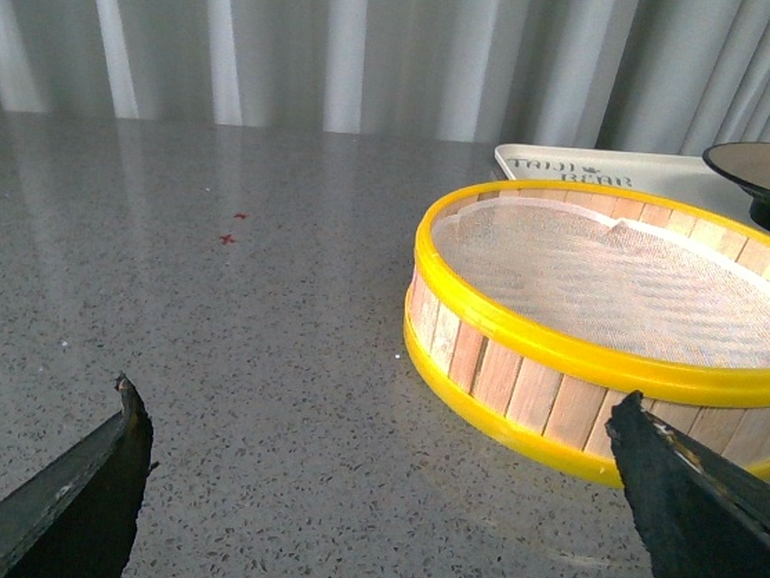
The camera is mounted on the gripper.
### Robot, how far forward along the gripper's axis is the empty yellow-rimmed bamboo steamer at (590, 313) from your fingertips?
about 7.6 inches

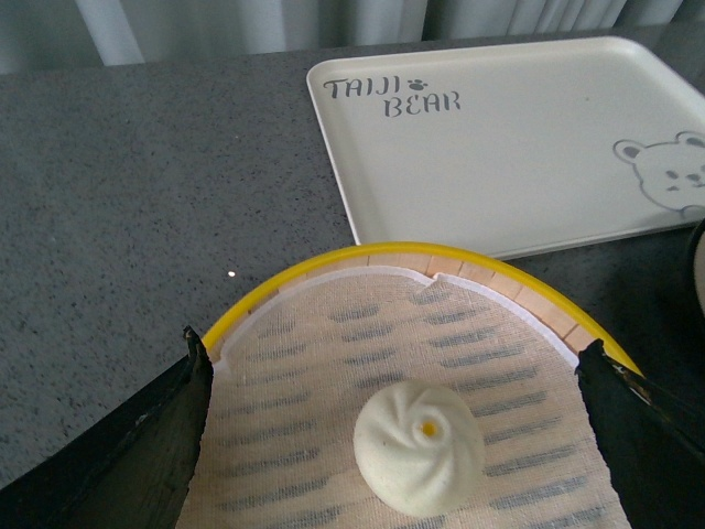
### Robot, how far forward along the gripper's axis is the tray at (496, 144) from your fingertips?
about 12.6 inches

